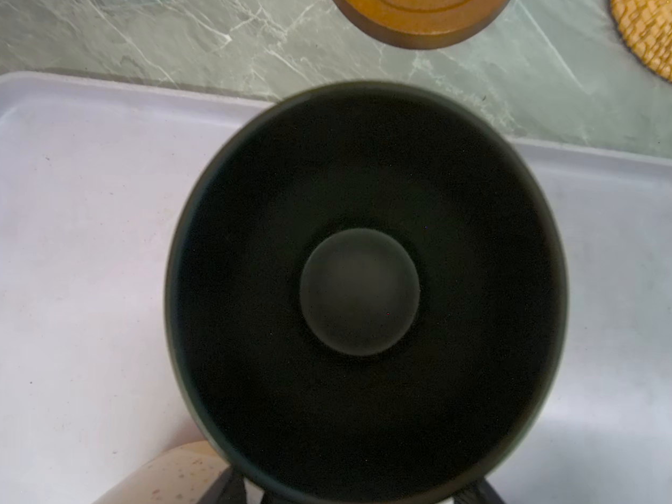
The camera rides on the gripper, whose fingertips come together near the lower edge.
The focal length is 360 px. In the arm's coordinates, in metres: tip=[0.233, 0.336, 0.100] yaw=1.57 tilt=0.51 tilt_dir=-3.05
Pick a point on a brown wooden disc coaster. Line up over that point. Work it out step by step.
Brown wooden disc coaster: pixel (413, 8)
Going straight down, the gripper lands at: (345, 485)
Offset right in the picture ≈ 0.029 m
Offset up in the picture ≈ 0.179 m
Picture right, in the arm's axes = (cos(yaw), sin(yaw)) = (cos(1.57), sin(1.57)) = (0.001, 1.000)
Picture up, in the arm's axes = (-sin(yaw), cos(yaw)) = (-1.000, 0.001)
Move = offset right × picture right + offset up × picture up = 0.029 × (0.001, 1.000) + 0.179 × (-1.000, 0.001) = (-0.179, 0.029) m
New position = tip + move = (0.233, 0.336) + (-0.179, 0.029) = (0.054, 0.365) m
Length of the move = √((-0.179)² + 0.029²) = 0.181 m
Lined up already (within 0.02 m)? 0.181 ≥ 0.02, so no
